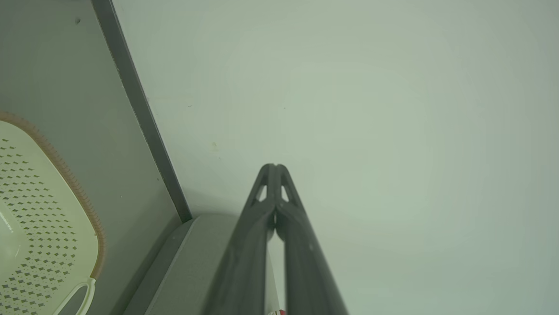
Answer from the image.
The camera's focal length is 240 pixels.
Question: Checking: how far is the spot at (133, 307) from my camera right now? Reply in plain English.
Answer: 56.8 centimetres from the camera.

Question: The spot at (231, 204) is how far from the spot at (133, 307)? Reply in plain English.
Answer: ~37.4 centimetres

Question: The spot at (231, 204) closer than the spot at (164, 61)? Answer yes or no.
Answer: no

